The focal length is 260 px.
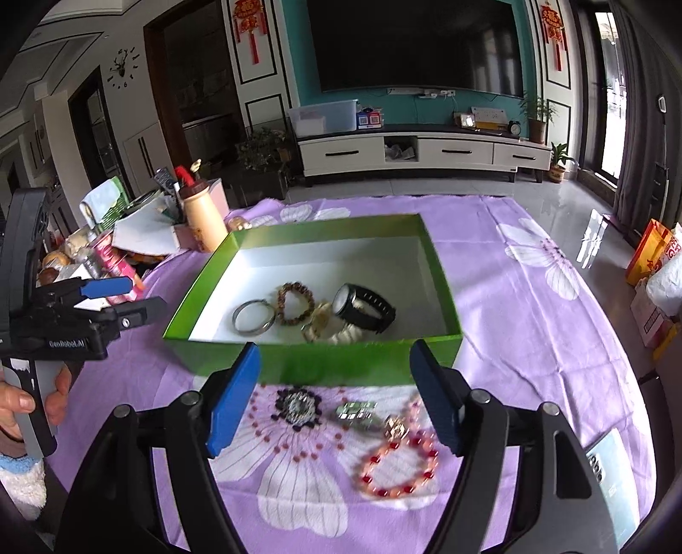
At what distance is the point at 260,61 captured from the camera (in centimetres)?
148.7

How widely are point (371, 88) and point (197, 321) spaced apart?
2.030 metres

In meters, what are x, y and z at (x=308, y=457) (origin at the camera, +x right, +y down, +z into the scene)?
(-0.024, 0.155, 0.186)

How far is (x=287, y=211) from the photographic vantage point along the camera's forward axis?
576 millimetres

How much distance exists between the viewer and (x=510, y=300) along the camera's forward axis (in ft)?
0.930

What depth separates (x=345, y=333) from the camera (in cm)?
24.7

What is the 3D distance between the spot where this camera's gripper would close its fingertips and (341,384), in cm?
12.1

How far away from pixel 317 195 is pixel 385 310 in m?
1.648

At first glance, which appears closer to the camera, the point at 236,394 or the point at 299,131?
the point at 236,394

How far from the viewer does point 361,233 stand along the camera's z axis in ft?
1.176

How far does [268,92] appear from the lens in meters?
1.673

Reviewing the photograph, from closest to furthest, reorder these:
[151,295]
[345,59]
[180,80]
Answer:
[151,295] < [345,59] < [180,80]

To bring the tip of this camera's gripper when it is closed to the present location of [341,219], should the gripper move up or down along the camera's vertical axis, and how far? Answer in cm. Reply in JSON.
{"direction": "up", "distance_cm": 11.4}

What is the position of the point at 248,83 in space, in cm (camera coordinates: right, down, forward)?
(-71.6, -157.9, 161.8)

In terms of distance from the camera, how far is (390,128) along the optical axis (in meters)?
1.648

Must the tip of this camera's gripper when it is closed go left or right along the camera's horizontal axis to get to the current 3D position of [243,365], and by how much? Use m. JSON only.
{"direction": "left", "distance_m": 0.038}

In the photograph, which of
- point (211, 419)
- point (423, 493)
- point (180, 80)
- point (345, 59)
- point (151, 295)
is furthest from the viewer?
point (180, 80)

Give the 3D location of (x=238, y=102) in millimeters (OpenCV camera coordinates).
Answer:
(-819, -1471, 1728)

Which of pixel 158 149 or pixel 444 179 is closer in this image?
pixel 444 179

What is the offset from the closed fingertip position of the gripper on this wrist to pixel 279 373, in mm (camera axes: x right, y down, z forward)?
(-54, 53, 99)

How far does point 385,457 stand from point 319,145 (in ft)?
6.128

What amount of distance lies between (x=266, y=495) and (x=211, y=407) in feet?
0.546

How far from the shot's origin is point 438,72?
4.680 feet

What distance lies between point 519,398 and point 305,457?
0.678 ft

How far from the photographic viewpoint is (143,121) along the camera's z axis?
5.895 ft

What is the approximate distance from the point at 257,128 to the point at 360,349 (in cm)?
223.8

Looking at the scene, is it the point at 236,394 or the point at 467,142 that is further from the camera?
the point at 467,142
